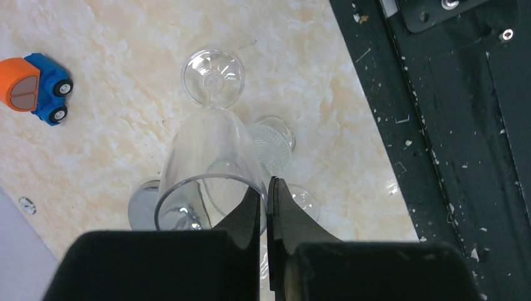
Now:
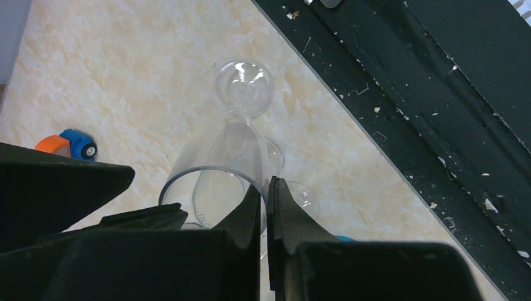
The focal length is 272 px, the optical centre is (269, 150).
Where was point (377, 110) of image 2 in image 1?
[408, 143]
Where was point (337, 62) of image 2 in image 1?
[388, 85]
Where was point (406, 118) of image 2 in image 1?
[436, 162]
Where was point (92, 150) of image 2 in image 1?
[67, 87]
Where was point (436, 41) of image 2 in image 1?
[497, 102]
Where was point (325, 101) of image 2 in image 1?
[363, 121]
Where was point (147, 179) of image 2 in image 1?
[131, 138]
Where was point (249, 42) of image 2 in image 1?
[304, 32]
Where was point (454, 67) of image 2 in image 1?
[502, 131]
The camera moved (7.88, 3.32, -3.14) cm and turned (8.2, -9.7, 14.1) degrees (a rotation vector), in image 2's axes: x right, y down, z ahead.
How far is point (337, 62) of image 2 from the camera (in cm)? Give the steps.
Match in image 1: (388, 85)
Lens distortion: small
Corrected for the turn = (388, 85) rotated by (-8.2, 9.7, -14.1) degrees = (426, 87)
Shift in x = 426 - 337 = 89 px
Pixels from centre = 426 - 269 = 157 px
Depth = (focal length · move right - pixels from centre · move ahead) / shift = (272 · 7.88 - 157 · (-3.14)) / 89 = (2143.36 - (-492.98)) / 89 = 2636.34 / 89 = 29.6 cm
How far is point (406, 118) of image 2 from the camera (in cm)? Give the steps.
Match in image 1: (436, 162)
Lens distortion: small
Corrected for the turn = (436, 162) rotated by (-8.2, 9.7, -14.1) degrees = (511, 152)
Shift in x = 511 - 406 = 105 px
Pixels from centre = 511 - 269 = 242 px
Depth = (focal length · move right - pixels from centre · move ahead) / shift = (272 · 7.88 - 242 · (-3.14)) / 105 = (2143.36 - (-759.88)) / 105 = 2903.24 / 105 = 27.6 cm
